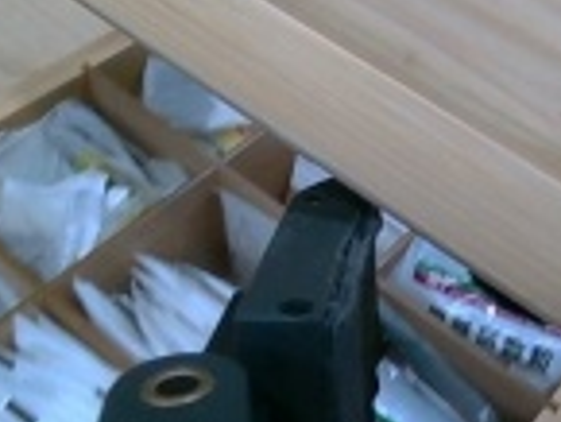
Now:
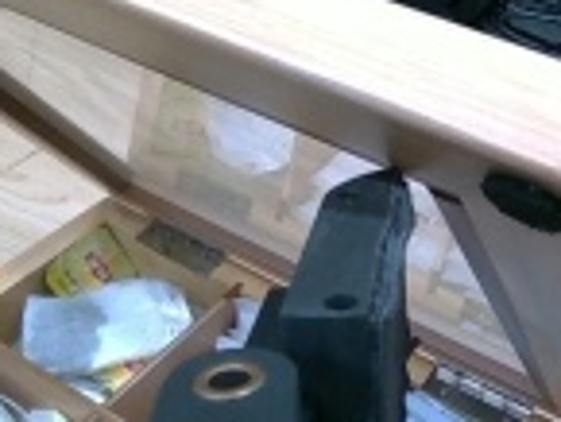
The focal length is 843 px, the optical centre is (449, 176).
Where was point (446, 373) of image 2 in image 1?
hidden
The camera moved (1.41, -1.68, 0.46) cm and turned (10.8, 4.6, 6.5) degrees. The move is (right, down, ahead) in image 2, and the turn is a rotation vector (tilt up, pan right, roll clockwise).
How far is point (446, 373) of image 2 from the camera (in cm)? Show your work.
In image 1: hidden, so can't triangulate
Depth ≈ 29.6 cm
